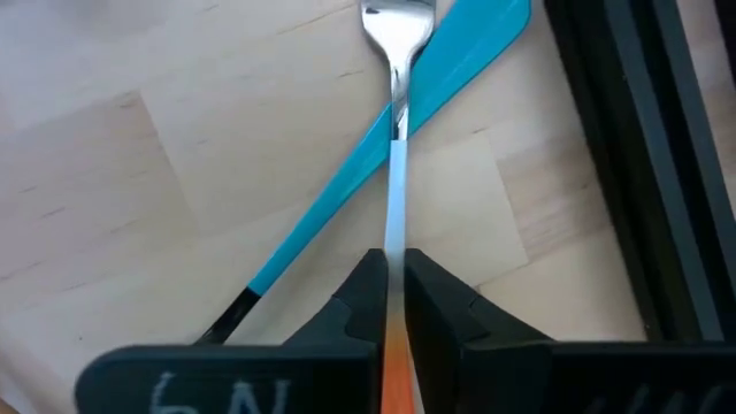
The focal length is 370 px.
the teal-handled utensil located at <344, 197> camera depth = 10.2 cm
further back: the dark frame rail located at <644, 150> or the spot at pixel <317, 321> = the dark frame rail located at <644, 150>
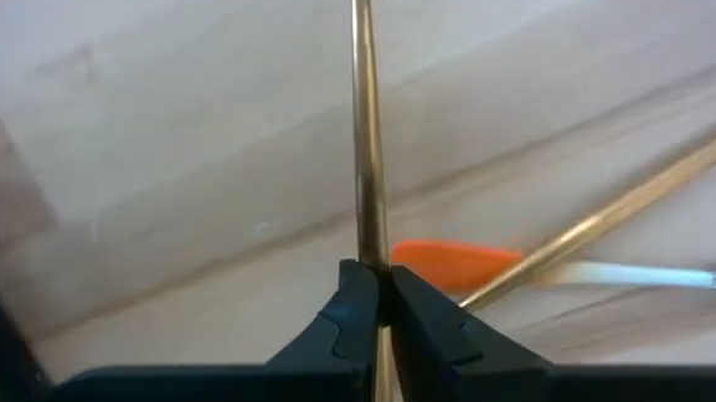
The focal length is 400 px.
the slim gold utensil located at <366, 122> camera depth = 11.7 cm
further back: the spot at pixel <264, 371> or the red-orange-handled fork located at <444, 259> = the red-orange-handled fork located at <444, 259>
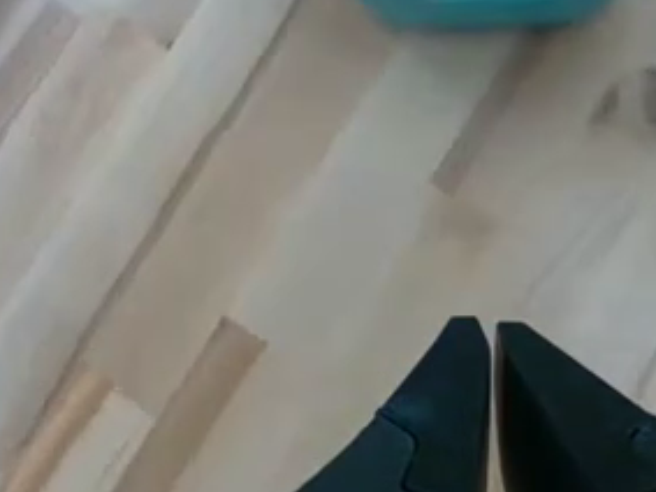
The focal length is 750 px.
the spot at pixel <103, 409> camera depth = 34.3 cm
